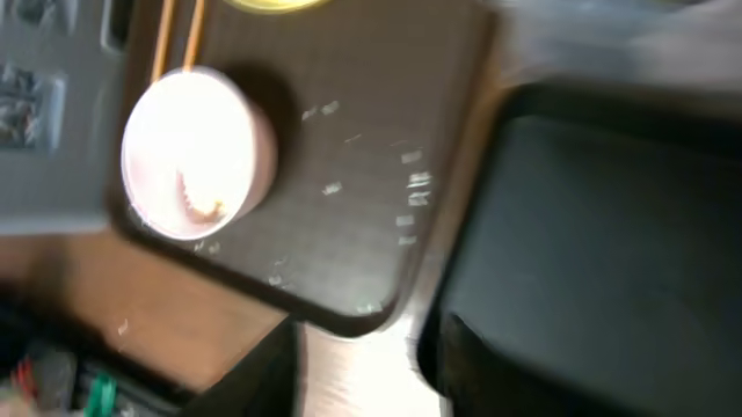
I'm about to grab the white bowl. How wide is it, in cm? Number only.
=> 13
